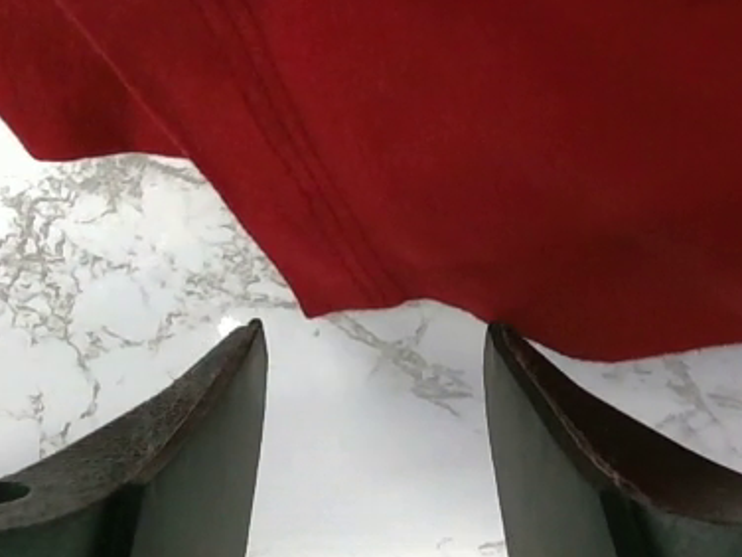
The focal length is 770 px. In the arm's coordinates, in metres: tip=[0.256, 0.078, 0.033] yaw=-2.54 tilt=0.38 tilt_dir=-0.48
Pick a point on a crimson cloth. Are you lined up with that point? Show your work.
Crimson cloth: pixel (612, 62)
Spot straight below the gripper: (391, 294)
Error right in the image ≈ 0.038 m
Error up in the image ≈ 0.057 m
Image right, in the arm's axes = (cos(yaw), sin(yaw)) = (cos(-2.54), sin(-2.54)) = (-0.824, -0.566)
Image up, in the arm's axes = (-sin(yaw), cos(yaw)) = (0.566, -0.824)
Move = error right × image right + error up × image up = 0.038 × (-0.824, -0.566) + 0.057 × (0.566, -0.824) = (0.001, -0.068) m
Goal = tip + move = (0.256, 0.078) + (0.001, -0.068) = (0.257, 0.010) m
Length of the move = √(0.001² + (-0.068)²) = 0.068 m
Lined up (within 0.02 m)? 0.068 ≥ 0.02, so no
